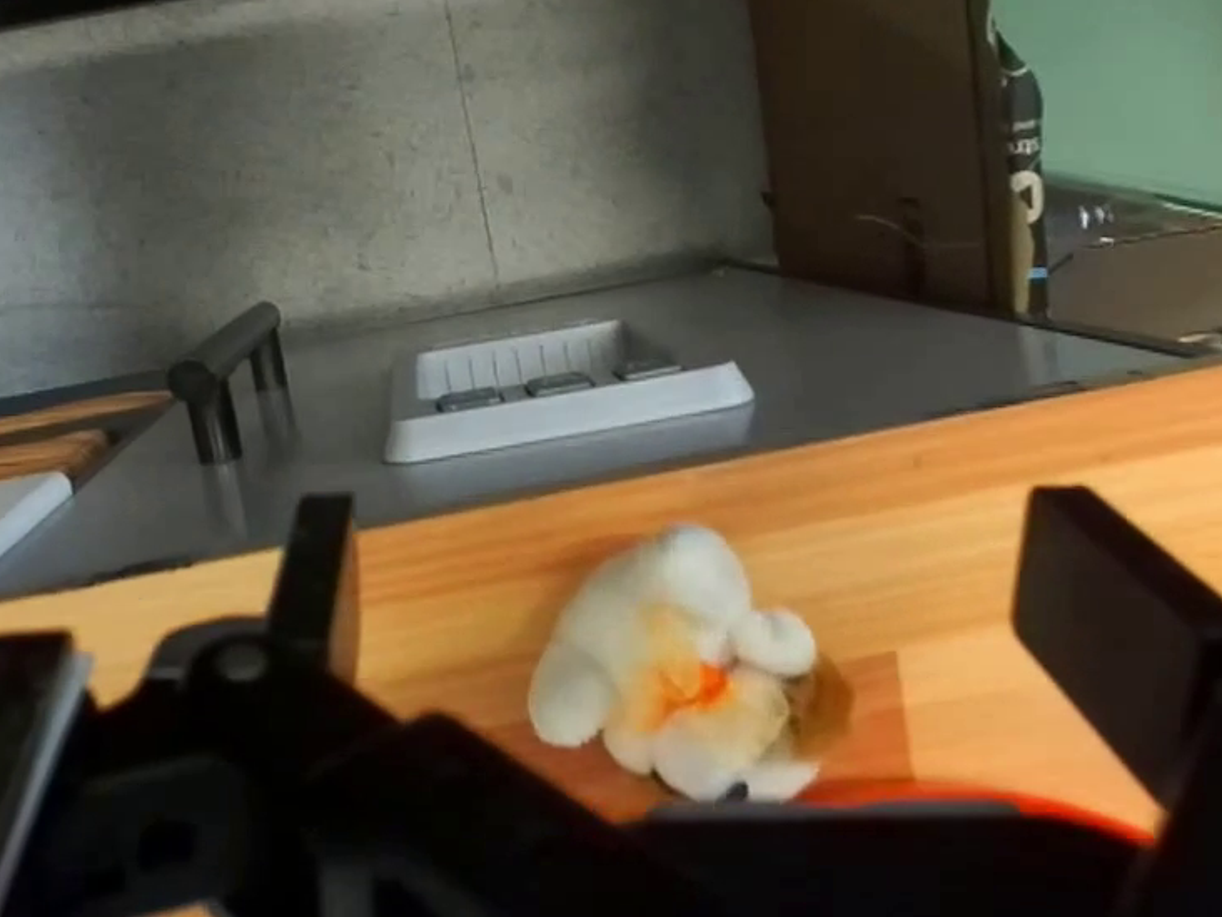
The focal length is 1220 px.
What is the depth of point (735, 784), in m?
0.214
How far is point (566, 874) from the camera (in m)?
0.084
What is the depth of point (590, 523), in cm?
25.4
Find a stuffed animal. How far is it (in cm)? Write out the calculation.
Location: (646, 642)
Endpoints: (563, 610), (796, 702)
Size in the image = sqrt((796 - 563)^2 + (702 - 610)^2) = 251 px
Actual size ≈ 4.4 cm
Depth = focal length * actual size / size in the image = 1220 * 4.4 / 251 = 21.4 cm
